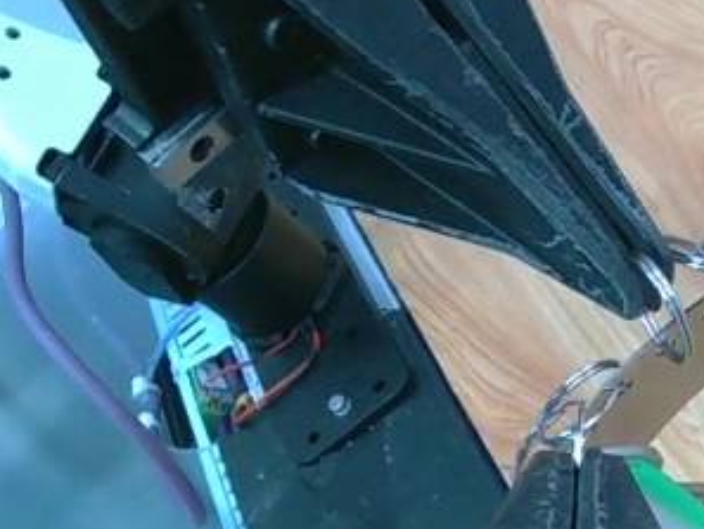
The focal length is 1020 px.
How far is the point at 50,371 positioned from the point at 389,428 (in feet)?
0.851

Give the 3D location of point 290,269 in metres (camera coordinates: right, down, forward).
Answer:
(-0.027, 0.003, 0.517)

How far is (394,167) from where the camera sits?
21.1cm

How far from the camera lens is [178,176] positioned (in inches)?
8.42

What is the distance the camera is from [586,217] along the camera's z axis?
0.574 ft

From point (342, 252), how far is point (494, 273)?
94mm

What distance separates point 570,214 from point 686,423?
0.249 m

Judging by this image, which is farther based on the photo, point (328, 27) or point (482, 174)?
point (482, 174)

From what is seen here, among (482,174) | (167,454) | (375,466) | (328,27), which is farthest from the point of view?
(167,454)

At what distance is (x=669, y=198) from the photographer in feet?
1.498

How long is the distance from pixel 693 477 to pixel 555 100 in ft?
0.833

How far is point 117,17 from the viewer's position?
0.174 m

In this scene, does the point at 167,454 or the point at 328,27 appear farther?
the point at 167,454

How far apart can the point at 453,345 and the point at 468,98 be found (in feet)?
1.071

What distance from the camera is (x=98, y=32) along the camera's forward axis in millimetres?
192

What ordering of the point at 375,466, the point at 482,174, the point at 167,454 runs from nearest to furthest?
the point at 482,174 → the point at 375,466 → the point at 167,454

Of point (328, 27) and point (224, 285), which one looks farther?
point (224, 285)

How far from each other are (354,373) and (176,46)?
31.6 cm

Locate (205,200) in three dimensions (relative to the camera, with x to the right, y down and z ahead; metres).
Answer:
(-0.059, -0.026, 0.455)

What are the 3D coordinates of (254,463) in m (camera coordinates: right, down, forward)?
(-0.045, 0.098, 0.513)

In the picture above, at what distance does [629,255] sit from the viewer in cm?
17.9

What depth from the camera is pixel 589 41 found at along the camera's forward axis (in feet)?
1.775

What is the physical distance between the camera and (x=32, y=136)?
44.0cm
